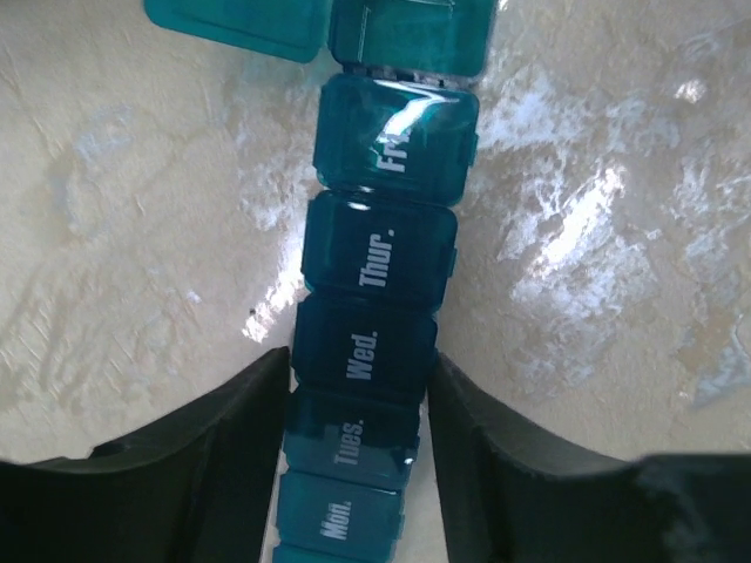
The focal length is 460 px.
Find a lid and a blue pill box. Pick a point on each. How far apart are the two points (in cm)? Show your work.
Lid: at (437, 35), depth ≈ 10.9 cm
Blue pill box: at (381, 251), depth ≈ 11.9 cm
Gap in the image plane ≈ 5.3 cm
Depth gap = 11.9 - 10.9 = 1.0 cm
Straight-line distance = √(gap in the image plane² + depth gap²) = √(5.3² + 1.0²) = 5.4 cm
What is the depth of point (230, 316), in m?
0.155
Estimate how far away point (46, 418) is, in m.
0.174
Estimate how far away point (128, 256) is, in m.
0.154
